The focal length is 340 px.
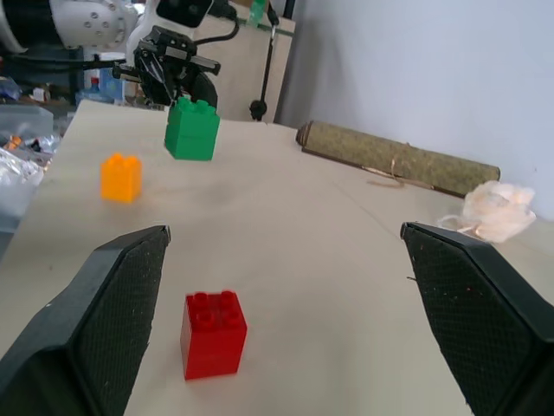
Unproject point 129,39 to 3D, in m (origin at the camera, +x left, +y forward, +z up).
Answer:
(0.150, 0.357, 0.175)

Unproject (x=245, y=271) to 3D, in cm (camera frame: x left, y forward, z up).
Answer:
(2.3, 29.7, -5.7)

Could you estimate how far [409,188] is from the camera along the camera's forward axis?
656mm

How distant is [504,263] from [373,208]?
0.453 meters

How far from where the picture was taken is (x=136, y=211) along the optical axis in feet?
1.156

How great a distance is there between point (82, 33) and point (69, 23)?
1.3 centimetres

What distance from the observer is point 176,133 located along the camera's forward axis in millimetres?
356

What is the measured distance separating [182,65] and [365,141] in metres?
0.467

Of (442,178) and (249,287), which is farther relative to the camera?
(442,178)

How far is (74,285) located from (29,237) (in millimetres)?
270

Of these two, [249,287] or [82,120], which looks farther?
[82,120]

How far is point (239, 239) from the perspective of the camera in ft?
1.132

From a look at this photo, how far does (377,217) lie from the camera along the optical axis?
0.485 m

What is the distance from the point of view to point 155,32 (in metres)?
0.340

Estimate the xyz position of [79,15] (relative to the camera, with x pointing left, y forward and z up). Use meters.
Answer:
(0.192, 0.338, 0.190)

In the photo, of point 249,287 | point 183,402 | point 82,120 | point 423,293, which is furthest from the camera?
point 82,120

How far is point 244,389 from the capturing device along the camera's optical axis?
197 millimetres

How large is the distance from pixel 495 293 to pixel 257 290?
0.225m

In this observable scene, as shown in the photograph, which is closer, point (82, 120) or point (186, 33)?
point (186, 33)

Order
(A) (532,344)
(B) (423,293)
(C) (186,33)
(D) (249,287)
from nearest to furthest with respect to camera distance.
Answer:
(A) (532,344)
(B) (423,293)
(D) (249,287)
(C) (186,33)

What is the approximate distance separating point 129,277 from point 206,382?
15.0cm

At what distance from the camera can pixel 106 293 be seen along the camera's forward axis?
6.3 cm

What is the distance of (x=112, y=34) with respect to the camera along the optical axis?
358mm
